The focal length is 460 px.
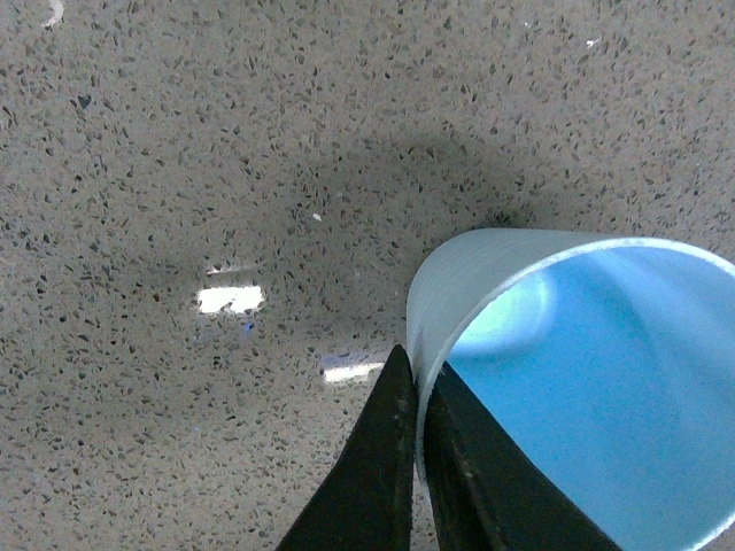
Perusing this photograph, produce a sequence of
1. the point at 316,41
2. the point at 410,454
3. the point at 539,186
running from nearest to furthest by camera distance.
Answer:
the point at 410,454, the point at 316,41, the point at 539,186

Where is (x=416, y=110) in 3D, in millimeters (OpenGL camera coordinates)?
(17, 58, -154)

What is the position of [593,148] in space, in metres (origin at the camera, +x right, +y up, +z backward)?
(0.083, 0.049, -0.167)

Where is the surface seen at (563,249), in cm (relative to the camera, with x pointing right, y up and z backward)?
(3.4, 0.6, -8.0)

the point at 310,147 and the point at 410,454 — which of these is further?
the point at 310,147

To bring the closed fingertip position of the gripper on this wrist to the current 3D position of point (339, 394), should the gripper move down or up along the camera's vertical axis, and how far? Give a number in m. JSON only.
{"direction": "down", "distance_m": 0.024}

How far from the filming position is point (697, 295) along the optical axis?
102mm

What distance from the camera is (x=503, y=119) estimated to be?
15.9 centimetres

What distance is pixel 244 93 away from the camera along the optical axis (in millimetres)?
145

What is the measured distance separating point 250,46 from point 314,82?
0.072 feet

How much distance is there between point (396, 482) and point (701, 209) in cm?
18.1

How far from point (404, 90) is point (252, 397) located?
0.396 ft

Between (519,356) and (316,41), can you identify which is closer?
(316,41)

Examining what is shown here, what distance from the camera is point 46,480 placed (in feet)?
0.535

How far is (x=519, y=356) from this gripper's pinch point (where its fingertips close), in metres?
0.083

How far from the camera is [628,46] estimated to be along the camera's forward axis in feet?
0.525

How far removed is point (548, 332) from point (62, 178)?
171 millimetres

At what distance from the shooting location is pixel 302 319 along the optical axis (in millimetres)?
164

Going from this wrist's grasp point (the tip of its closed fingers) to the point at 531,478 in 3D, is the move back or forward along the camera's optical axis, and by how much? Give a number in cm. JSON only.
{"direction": "back", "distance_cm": 3.7}

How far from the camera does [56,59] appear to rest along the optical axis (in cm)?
13.5

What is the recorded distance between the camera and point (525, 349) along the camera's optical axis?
17.1cm

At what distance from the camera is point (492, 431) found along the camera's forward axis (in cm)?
7.3

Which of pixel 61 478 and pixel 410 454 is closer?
pixel 410 454

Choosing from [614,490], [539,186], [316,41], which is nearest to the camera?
[614,490]

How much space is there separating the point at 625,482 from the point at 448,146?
0.372ft

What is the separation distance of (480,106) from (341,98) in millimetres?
48

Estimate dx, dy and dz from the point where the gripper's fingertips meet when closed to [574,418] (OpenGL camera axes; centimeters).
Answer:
(5.3, -2.3, -3.6)
